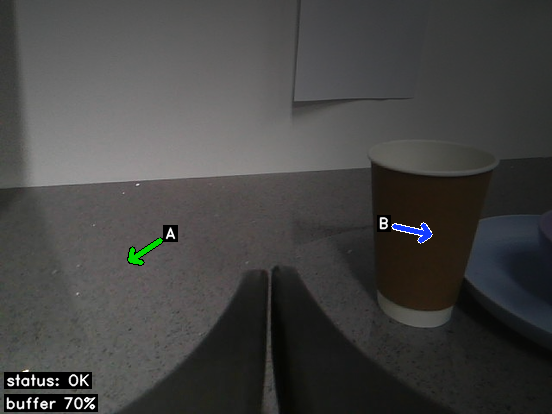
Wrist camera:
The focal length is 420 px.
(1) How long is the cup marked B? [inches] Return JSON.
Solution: {"estimate_in": 5.6}
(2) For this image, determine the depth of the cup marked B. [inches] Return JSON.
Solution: {"estimate_in": 11.4}
